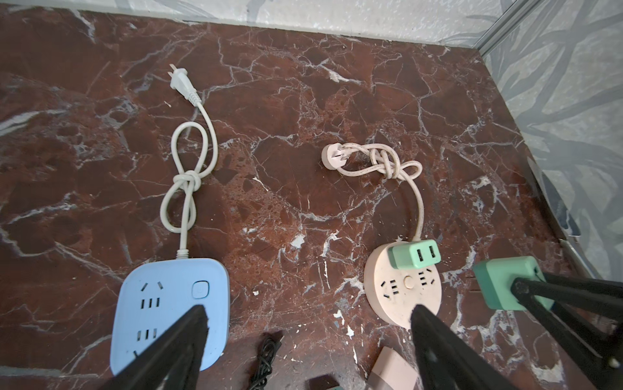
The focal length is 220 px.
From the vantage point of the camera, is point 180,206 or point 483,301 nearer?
point 180,206

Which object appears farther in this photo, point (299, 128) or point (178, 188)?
point (299, 128)

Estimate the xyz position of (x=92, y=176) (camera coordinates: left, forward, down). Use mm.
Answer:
(257, 258, -19)

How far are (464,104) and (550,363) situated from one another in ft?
1.483

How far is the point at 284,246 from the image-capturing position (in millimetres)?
288

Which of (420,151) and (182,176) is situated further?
(420,151)

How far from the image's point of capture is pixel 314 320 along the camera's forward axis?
0.883ft

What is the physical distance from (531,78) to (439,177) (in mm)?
387

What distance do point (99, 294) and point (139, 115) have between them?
0.682 feet

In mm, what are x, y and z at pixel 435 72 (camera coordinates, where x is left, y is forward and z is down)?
(-282, 491, -256)

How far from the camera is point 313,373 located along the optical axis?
252mm

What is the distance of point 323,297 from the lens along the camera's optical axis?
28.1 cm

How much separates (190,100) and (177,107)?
2.3 centimetres

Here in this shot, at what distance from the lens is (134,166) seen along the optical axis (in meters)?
0.273

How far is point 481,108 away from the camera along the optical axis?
19.31 inches

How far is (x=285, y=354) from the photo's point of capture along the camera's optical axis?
0.821ft

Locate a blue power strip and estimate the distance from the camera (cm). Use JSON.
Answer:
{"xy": [169, 304], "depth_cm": 21.3}

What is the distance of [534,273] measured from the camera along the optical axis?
7.62 inches
